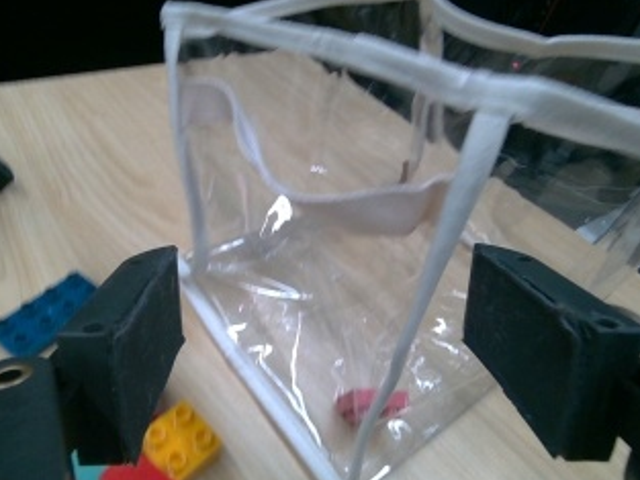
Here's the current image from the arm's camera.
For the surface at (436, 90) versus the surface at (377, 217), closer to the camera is the surface at (436, 90).
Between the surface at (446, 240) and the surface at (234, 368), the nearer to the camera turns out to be the surface at (446, 240).
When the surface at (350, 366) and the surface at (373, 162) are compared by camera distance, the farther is the surface at (373, 162).
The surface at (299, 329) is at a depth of 30.2 cm.
